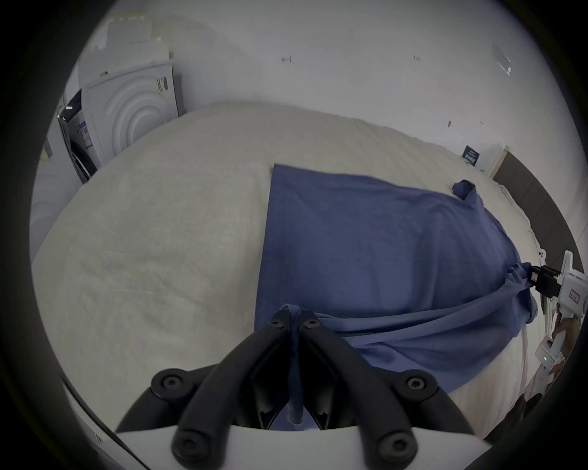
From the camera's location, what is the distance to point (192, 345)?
0.352 feet

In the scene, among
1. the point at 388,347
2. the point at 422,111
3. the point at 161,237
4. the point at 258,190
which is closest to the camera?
the point at 388,347

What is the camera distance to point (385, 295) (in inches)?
6.01

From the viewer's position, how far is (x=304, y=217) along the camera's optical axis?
0.199 meters

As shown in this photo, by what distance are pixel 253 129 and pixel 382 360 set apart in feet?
1.633

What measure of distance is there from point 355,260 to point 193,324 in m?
0.164

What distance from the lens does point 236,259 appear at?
0.160 metres

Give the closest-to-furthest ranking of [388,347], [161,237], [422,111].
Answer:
1. [388,347]
2. [161,237]
3. [422,111]

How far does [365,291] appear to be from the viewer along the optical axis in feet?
0.503

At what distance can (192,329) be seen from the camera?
115 millimetres

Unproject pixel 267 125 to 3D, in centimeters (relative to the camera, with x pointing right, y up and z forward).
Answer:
(-7.5, 30.5, 41.5)

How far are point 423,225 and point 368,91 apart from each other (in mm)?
830

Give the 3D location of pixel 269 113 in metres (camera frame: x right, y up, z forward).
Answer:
(-0.089, 0.447, 0.529)

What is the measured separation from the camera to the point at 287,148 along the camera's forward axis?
314 millimetres

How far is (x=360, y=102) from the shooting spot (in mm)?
671

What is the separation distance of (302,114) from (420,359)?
2.460 ft

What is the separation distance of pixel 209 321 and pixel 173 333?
0.120 ft

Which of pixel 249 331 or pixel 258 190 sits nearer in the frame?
pixel 249 331

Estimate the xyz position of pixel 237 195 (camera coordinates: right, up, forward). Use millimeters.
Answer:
(-74, 51, 214)

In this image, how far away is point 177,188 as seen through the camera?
217 mm

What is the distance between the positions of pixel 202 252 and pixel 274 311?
9.3 cm

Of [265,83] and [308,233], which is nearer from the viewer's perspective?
[308,233]

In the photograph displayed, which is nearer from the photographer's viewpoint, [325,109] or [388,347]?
[388,347]
